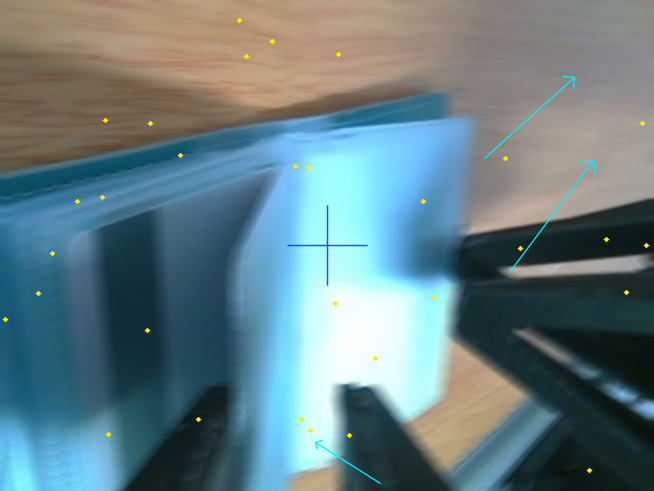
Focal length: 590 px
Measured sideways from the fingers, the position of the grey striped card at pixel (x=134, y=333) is 0.029 m left.
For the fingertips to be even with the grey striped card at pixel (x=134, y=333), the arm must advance 0.016 m.
